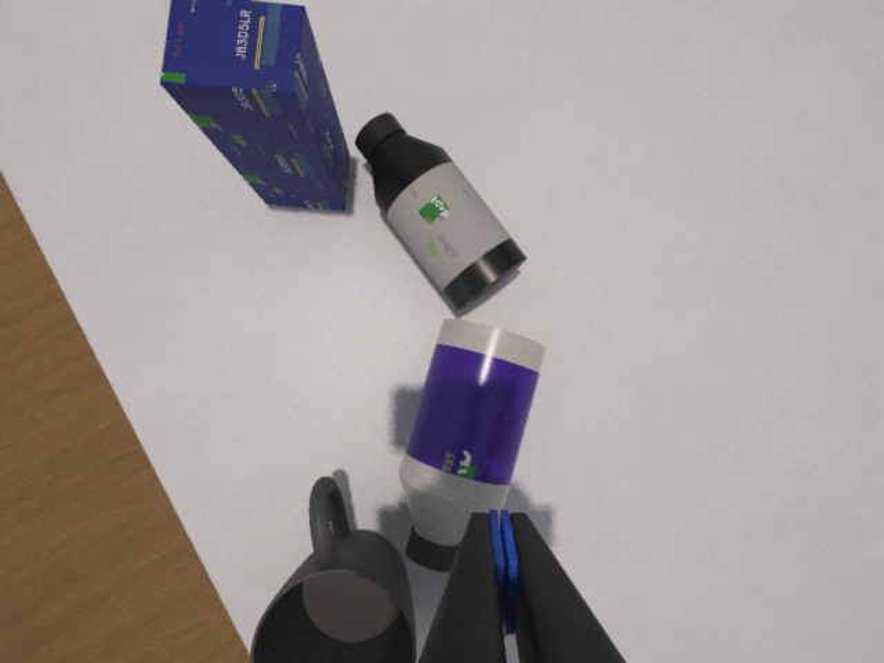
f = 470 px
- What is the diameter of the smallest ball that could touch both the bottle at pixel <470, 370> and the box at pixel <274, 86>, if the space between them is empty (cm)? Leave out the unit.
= 9.8
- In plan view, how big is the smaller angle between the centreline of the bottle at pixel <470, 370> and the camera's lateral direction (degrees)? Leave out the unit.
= 74
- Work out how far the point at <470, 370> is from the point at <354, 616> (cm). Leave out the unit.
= 16.8
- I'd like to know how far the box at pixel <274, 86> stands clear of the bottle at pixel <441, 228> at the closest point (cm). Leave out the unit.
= 0.7
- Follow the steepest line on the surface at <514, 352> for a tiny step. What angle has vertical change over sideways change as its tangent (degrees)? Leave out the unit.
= 17
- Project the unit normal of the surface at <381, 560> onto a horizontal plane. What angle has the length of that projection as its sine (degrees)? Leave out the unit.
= 86
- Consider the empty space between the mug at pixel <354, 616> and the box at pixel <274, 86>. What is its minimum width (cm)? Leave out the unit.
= 16.3
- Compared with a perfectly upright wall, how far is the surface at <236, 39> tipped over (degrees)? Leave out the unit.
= 90
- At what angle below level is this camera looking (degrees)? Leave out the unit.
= 84
